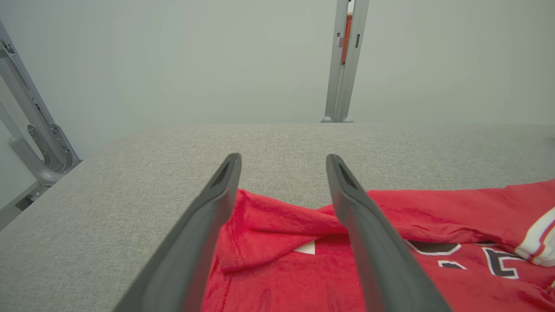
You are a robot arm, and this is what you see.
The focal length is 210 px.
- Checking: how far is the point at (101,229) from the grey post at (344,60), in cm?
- About 67.9 cm apart.
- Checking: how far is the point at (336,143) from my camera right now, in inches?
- 13.5 in or so.
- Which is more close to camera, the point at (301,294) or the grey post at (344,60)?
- It looks like the point at (301,294) is nearer.
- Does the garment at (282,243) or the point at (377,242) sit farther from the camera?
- The garment at (282,243) is further away.
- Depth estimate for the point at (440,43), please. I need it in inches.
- 23.5 in.
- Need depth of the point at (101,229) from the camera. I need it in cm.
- 21.8 cm.
